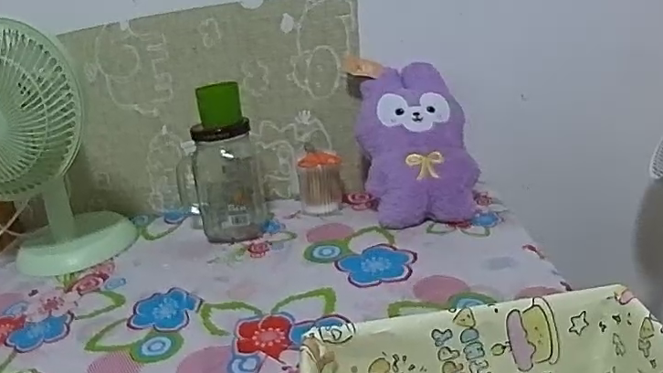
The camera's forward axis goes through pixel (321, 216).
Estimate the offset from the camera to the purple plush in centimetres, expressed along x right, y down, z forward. (11.2, -12.9, 65.8)
